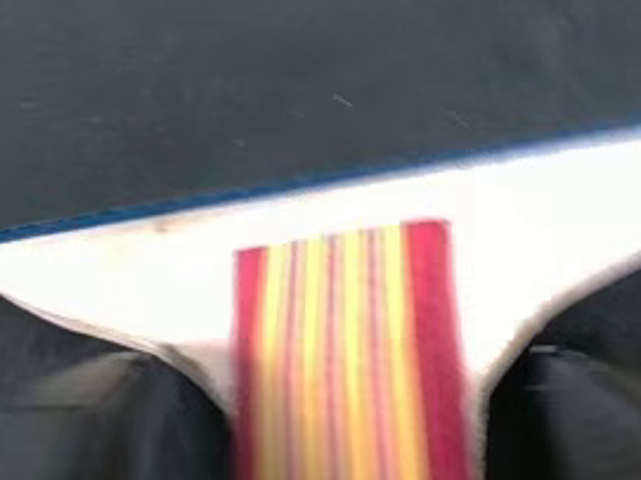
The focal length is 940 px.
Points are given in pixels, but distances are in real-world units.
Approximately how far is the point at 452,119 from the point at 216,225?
31 millimetres

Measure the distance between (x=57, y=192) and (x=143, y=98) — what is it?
1.7cm

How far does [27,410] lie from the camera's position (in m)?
0.08

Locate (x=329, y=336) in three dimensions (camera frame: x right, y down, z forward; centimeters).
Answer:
(0.1, 1.1, 10.0)

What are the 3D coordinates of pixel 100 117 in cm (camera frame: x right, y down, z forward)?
(-3.0, -1.7, 12.5)

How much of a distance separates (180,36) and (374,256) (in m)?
0.04

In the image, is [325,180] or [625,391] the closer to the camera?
[625,391]

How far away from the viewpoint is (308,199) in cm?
11.2

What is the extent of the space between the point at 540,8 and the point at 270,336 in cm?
5.2

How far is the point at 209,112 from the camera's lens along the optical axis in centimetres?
12.2

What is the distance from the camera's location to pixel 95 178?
12.1cm

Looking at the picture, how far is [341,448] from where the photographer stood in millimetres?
93

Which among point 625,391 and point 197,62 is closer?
point 625,391

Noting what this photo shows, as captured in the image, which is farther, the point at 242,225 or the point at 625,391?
the point at 242,225

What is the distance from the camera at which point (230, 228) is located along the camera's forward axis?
0.11m

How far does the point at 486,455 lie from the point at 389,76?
0.05 metres

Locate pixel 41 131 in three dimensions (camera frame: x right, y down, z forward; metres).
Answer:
(-0.038, -0.015, 0.126)

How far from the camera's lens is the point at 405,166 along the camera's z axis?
0.364ft

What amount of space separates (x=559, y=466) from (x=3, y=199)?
7.7 cm

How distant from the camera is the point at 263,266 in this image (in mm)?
109

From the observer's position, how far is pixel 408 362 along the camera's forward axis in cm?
9.7
